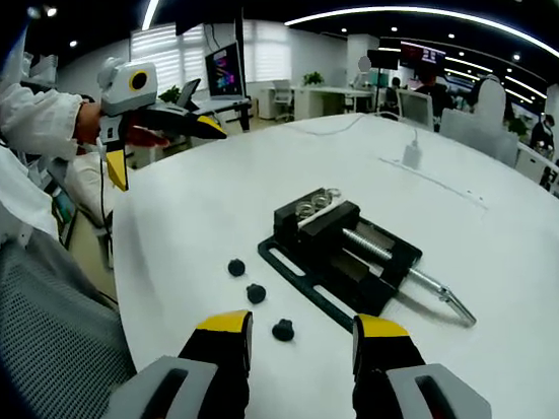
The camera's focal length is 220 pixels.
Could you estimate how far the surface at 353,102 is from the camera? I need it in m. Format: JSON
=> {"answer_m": 3.49}
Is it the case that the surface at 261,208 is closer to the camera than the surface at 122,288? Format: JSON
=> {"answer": false}
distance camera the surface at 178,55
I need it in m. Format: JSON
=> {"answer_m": 3.12}
